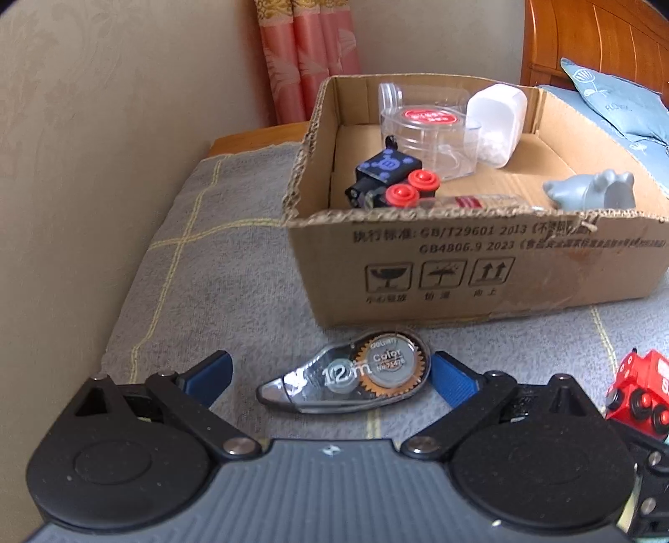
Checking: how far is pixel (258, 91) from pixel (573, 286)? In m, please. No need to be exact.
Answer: 0.65m
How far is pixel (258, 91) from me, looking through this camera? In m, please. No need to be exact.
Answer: 0.55m
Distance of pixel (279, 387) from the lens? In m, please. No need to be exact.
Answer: 0.14m
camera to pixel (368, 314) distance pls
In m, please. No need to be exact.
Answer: 0.15m
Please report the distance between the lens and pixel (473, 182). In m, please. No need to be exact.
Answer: 0.22m
